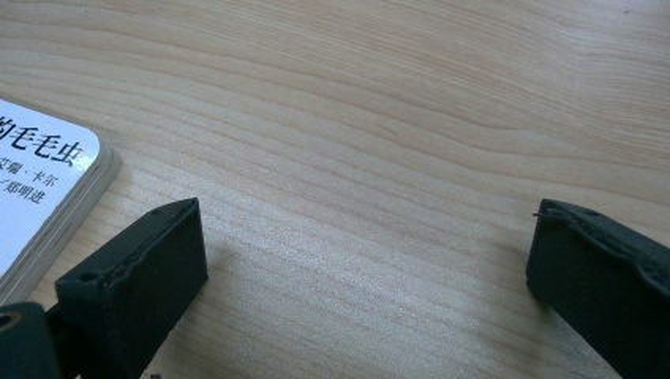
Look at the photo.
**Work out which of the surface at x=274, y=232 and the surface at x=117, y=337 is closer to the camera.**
The surface at x=117, y=337

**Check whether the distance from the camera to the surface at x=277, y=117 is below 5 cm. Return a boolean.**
False

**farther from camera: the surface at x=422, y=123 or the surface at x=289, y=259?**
The surface at x=422, y=123

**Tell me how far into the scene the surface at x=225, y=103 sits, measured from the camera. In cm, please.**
12.4 cm

